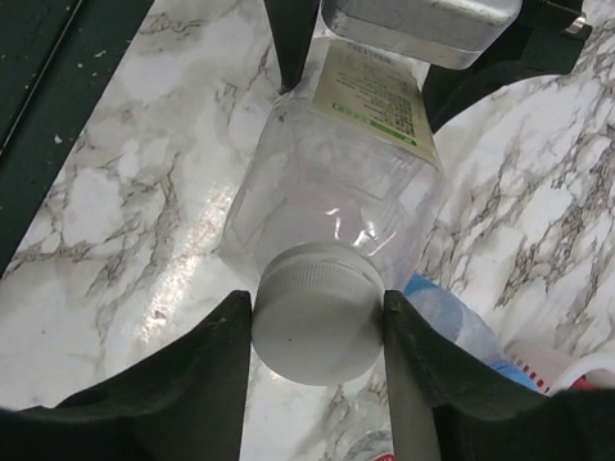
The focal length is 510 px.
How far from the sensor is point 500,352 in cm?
31.2

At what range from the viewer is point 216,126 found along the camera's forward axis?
0.367m

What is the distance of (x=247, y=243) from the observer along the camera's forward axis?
188mm

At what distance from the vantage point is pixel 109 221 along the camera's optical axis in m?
0.371

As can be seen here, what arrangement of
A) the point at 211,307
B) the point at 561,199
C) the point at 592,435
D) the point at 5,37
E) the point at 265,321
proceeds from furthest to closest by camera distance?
the point at 561,199 → the point at 211,307 → the point at 5,37 → the point at 265,321 → the point at 592,435

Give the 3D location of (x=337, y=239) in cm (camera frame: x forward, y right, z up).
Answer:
(17.0, 1.0, -0.3)

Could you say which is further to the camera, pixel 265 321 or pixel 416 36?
pixel 265 321

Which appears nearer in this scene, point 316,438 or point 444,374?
point 444,374

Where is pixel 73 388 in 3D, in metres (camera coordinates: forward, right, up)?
(0.402, -0.183, -0.124)

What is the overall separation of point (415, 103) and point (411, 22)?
0.416 ft

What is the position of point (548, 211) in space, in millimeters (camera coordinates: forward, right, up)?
(450, 222, 18)

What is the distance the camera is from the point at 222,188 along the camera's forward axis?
38.1 centimetres

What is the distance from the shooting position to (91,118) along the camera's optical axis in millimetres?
348

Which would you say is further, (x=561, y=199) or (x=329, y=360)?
(x=561, y=199)

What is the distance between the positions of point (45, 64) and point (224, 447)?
31.9 centimetres

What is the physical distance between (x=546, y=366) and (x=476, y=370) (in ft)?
1.251

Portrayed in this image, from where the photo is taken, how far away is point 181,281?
0.396 metres

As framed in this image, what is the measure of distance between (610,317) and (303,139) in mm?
473

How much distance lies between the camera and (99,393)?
0.081m

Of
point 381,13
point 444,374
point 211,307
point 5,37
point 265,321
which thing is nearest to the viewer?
point 444,374

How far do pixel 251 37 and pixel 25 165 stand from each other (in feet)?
0.584

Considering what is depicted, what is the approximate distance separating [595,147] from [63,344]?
1.564 feet

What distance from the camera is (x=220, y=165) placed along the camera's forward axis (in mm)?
376
